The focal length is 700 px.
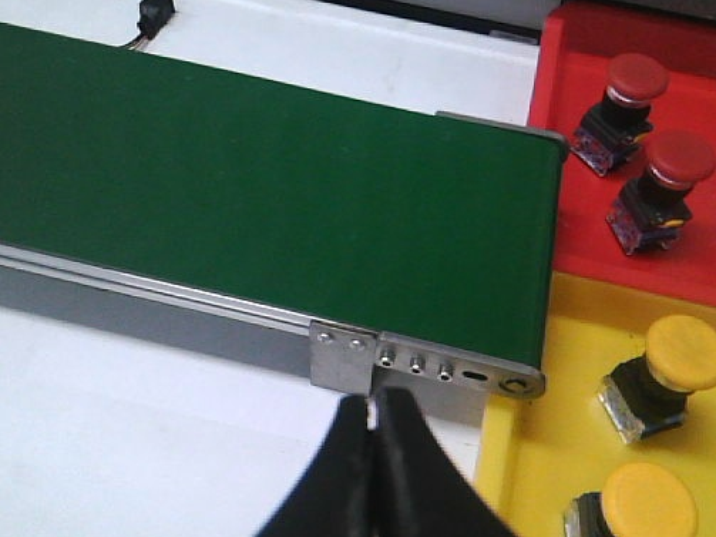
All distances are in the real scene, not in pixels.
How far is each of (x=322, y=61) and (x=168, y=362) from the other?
26.3 cm

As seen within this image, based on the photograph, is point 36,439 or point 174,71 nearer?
point 36,439

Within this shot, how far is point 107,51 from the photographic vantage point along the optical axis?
0.425 meters

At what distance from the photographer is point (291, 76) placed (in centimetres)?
52.3

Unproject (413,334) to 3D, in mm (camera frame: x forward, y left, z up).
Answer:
(330, -26, -31)

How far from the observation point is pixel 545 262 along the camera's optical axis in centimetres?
35.6

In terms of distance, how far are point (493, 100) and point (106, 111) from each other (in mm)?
272

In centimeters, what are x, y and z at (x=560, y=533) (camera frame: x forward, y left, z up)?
(34.7, -9.9, -13.0)

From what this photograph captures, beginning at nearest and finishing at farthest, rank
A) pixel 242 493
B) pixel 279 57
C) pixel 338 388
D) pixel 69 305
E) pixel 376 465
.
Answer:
pixel 376 465 < pixel 242 493 < pixel 338 388 < pixel 69 305 < pixel 279 57

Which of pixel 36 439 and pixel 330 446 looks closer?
pixel 330 446

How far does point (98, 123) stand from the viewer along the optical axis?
393 mm

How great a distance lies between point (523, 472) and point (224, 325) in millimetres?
182

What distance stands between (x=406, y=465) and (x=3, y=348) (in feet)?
1.198

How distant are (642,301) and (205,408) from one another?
249mm

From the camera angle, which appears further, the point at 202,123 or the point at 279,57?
the point at 279,57

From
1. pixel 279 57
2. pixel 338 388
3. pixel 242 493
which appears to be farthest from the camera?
pixel 279 57

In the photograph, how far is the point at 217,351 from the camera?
39.7cm

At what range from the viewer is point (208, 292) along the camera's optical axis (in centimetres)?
33.8

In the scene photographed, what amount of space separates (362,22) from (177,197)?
10.58 inches

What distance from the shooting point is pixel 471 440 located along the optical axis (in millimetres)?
374

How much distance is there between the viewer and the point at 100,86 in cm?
40.9

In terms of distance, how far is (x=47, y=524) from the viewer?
343 mm

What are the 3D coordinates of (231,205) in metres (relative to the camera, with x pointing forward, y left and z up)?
(0.366, 0.066, 0.033)
